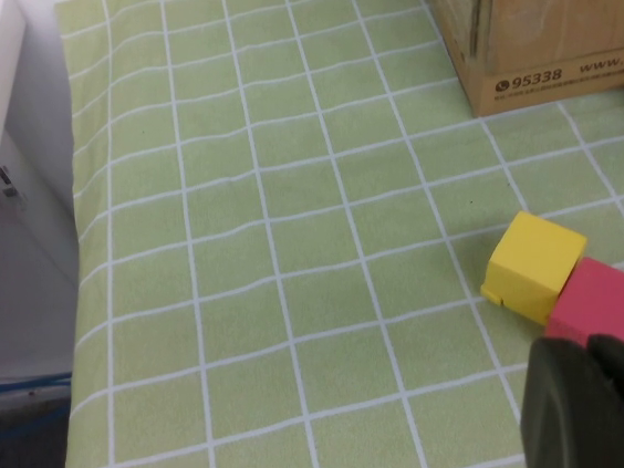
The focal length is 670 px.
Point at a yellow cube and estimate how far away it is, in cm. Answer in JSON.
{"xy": [533, 260], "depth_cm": 32.3}
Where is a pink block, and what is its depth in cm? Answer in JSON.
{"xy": [602, 299], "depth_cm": 30.6}
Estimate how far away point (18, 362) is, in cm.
104.5
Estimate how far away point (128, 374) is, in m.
0.354
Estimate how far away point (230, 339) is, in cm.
35.9
